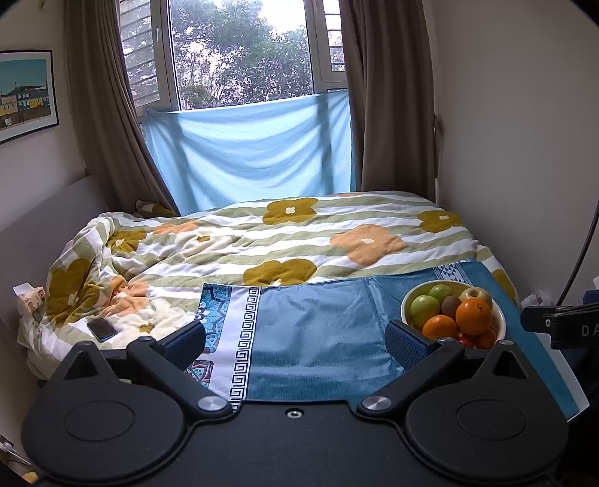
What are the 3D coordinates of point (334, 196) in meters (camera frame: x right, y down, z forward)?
(0.217, -0.347, 1.494)

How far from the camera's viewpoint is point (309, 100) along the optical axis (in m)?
1.527

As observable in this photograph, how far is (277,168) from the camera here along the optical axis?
5.706 ft

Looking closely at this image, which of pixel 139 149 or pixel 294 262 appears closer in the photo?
pixel 294 262

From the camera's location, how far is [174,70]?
134.9 centimetres

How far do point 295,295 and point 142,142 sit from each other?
1557 mm

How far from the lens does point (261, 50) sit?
4.470 feet

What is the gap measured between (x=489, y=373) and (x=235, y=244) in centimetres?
119.9

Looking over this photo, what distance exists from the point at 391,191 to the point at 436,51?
935mm

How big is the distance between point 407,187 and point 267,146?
929 millimetres

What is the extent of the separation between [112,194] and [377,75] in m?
1.834

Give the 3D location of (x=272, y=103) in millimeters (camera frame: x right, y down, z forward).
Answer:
(-139, -962, 1531)

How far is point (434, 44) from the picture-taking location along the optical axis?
3.576ft

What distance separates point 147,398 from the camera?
5.9cm

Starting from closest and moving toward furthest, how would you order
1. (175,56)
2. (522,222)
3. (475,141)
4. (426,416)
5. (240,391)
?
1. (426,416)
2. (240,391)
3. (522,222)
4. (475,141)
5. (175,56)

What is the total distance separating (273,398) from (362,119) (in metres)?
1.577

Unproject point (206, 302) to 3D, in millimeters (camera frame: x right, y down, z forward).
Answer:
(-191, 91, 579)

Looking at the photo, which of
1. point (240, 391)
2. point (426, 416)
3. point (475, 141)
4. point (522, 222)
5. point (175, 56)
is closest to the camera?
point (426, 416)

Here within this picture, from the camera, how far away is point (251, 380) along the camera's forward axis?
16.06 inches

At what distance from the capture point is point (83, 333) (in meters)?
0.744

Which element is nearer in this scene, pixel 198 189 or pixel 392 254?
pixel 392 254

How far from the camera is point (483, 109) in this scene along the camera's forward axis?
93.3 centimetres

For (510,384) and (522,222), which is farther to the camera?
(522,222)
